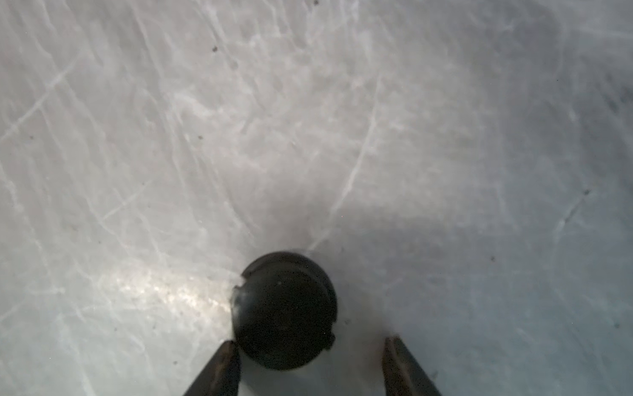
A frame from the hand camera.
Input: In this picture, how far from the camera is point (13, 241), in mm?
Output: about 95 millimetres
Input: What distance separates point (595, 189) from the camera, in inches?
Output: about 3.7 inches
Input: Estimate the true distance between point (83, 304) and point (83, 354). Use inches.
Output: about 0.7 inches
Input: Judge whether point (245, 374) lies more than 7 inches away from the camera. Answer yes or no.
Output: no
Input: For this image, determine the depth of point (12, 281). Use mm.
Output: about 97 millimetres
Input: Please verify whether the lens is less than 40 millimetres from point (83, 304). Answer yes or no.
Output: no
